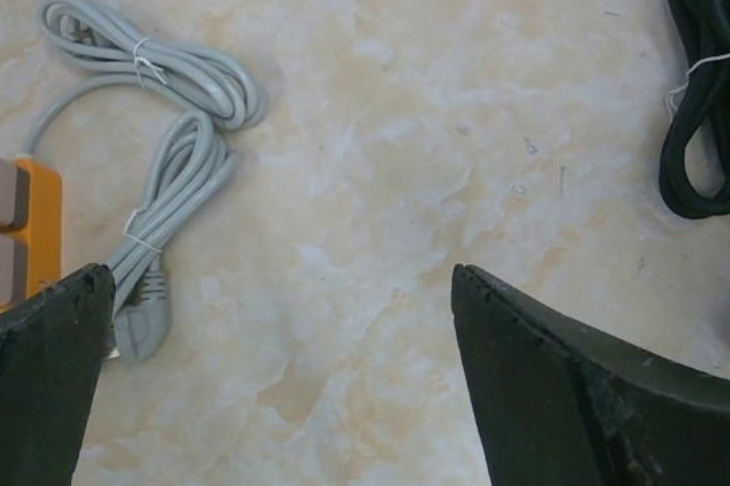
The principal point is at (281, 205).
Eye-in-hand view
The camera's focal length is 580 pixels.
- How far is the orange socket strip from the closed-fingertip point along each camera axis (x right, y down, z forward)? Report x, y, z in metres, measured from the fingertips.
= (-0.155, 0.000, 0.223)
